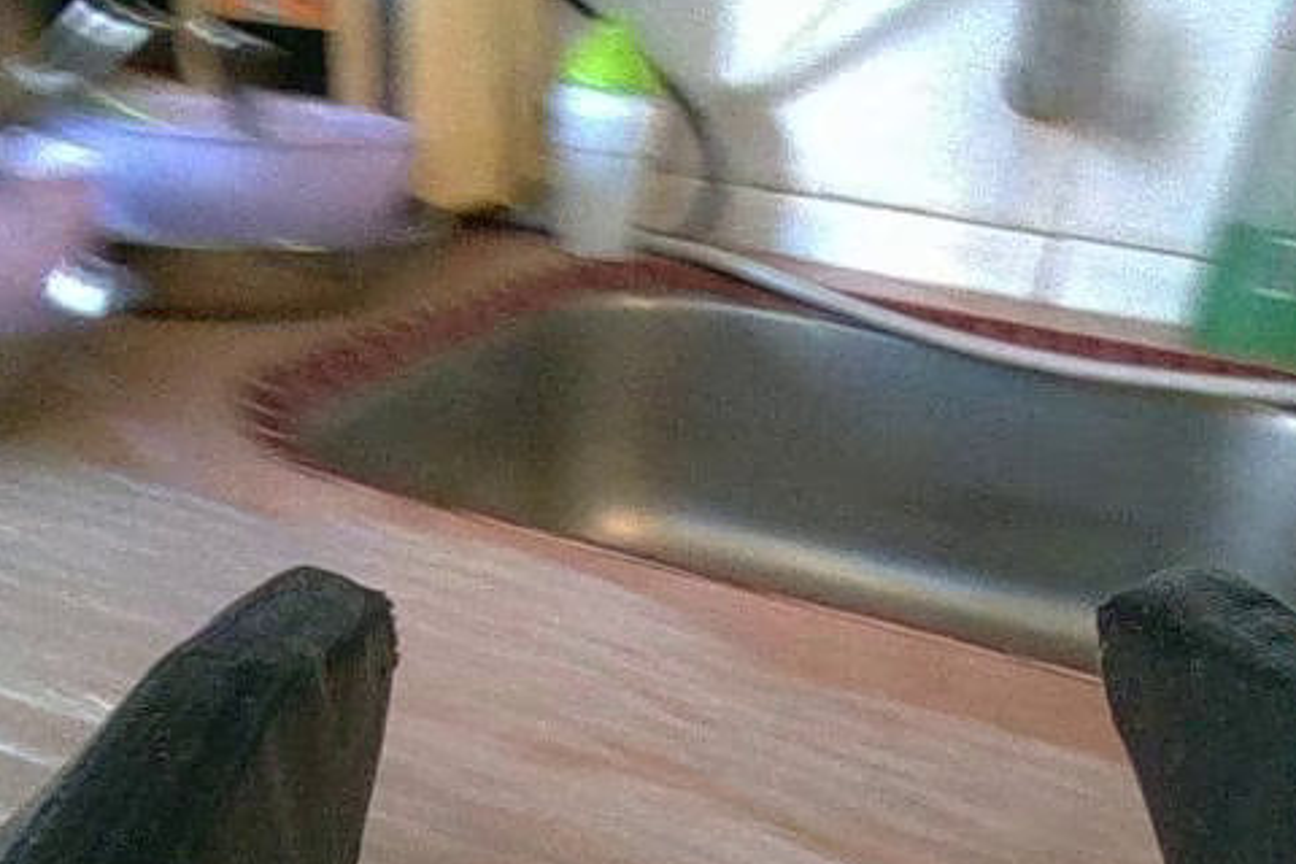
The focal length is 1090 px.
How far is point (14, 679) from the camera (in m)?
0.186
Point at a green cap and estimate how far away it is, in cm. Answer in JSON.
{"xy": [608, 60], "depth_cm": 52.7}
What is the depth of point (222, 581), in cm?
22.3
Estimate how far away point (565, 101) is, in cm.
53.3
